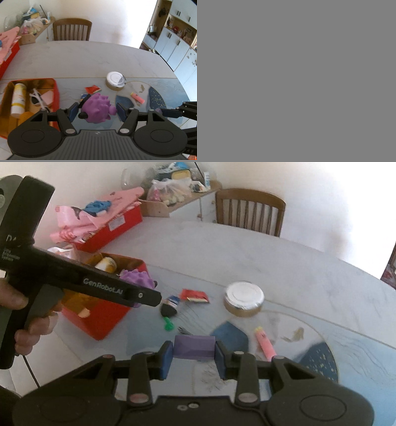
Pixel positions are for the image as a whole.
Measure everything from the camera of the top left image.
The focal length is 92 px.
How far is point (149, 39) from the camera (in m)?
2.404
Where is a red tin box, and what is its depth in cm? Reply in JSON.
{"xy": [56, 86], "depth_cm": 23.8}
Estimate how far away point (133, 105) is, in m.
0.300
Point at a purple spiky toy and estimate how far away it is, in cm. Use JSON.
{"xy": [97, 109], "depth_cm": 12.0}
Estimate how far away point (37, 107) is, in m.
0.232
